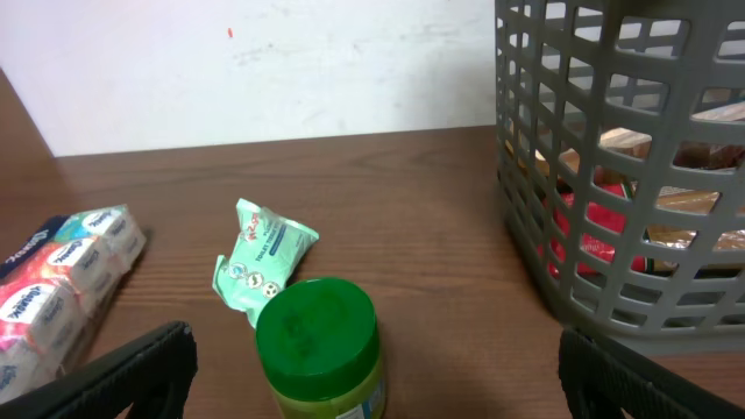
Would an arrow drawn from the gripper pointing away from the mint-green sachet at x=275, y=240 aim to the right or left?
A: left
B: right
B: right
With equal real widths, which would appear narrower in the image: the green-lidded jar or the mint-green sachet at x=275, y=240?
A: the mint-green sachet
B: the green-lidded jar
A: the mint-green sachet
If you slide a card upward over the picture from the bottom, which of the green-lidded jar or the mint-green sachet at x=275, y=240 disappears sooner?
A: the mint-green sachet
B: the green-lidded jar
B: the green-lidded jar
